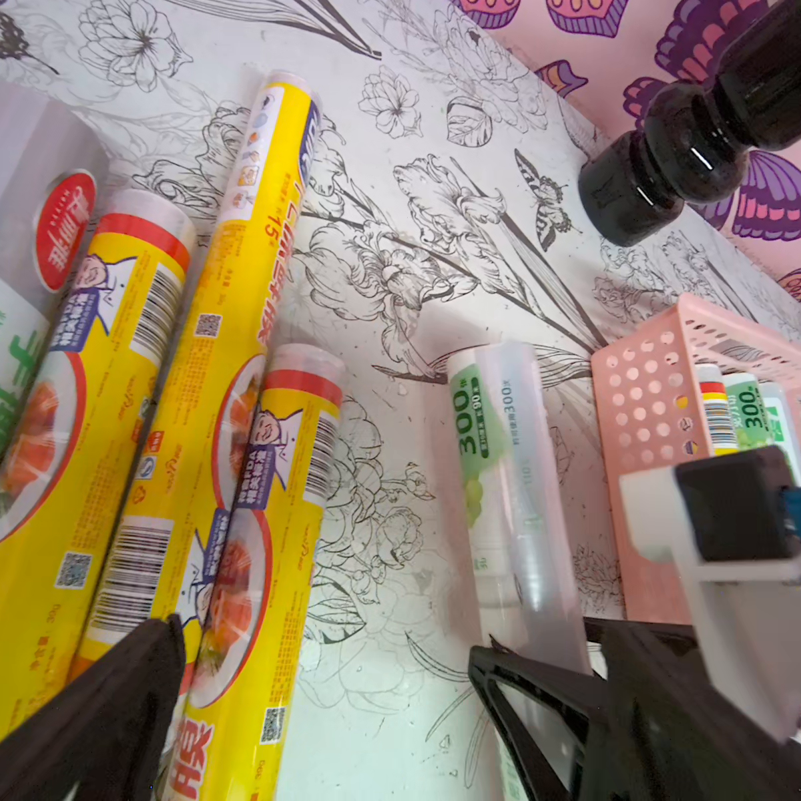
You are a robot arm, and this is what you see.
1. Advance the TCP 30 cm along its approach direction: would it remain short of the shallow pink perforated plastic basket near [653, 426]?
No.
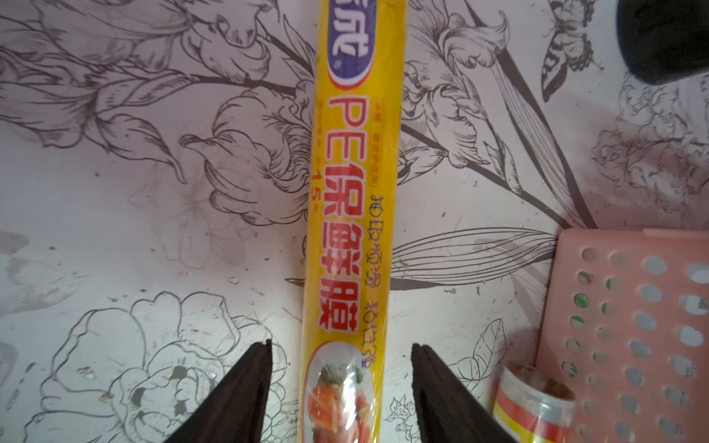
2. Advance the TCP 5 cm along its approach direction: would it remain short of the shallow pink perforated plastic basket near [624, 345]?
No.
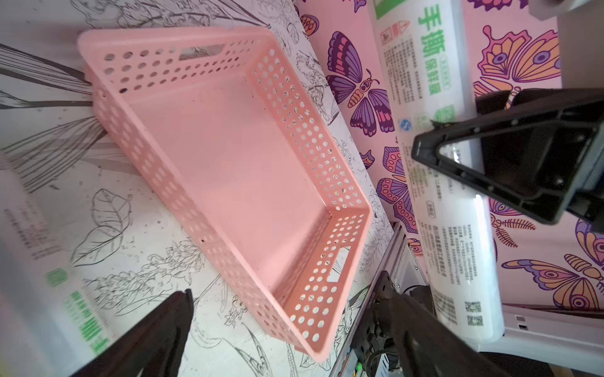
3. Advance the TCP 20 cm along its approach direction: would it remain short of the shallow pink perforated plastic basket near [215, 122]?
Yes.
